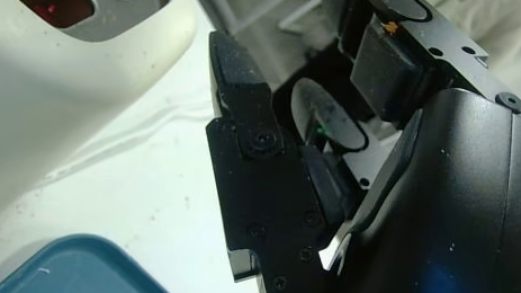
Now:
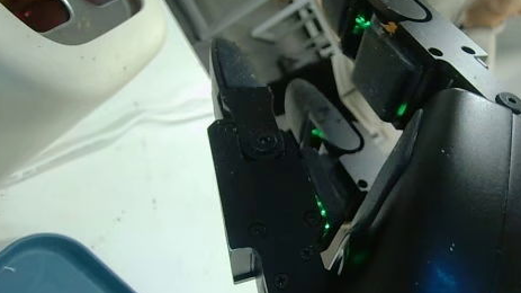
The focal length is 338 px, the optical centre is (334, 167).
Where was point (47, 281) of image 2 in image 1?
[82, 282]
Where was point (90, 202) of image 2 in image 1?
[124, 200]
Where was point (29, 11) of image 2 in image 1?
[53, 6]
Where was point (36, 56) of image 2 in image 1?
[55, 56]
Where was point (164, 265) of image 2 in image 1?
[197, 263]
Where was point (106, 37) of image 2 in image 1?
[133, 32]
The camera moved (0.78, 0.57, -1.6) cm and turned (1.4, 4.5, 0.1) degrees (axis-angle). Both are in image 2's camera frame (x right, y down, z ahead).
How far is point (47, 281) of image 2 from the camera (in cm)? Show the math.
In image 1: (82, 282)
Lens distortion: small
With the camera's turn undone = (82, 282) rotated by (-1.4, -4.5, -0.1) degrees = (36, 300)
Shift in y = 300 - 281 = 19 px
Pixels from centre = 300 - 167 = 133 px
Depth = (focal length · move down - pixels from centre · move ahead) / shift = (338 · 0.57 - 133 · (-1.6)) / 19 = (192.66 - (-212.8)) / 19 = 405.46 / 19 = 21.3 cm
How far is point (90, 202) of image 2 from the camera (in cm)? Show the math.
In image 1: (124, 200)
Lens distortion: small
With the camera's turn undone = (124, 200) rotated by (-1.4, -4.5, -0.1) degrees = (85, 211)
Shift in y = 211 - 202 = 9 px, too small to triangulate
Depth ≈ 27.6 cm
